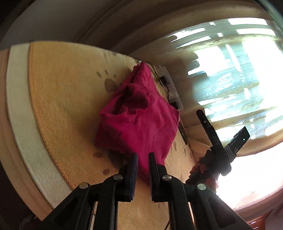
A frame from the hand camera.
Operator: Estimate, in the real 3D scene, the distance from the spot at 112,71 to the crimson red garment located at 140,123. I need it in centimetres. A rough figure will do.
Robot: About 11 cm.
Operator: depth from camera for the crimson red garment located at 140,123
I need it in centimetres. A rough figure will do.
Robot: About 16 cm.
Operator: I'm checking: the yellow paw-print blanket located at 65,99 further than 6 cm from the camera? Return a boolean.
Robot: True
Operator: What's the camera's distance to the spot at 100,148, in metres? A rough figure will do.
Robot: About 0.12 m.
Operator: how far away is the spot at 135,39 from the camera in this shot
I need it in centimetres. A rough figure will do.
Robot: About 54 cm.
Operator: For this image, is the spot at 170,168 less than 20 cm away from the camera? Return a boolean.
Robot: False
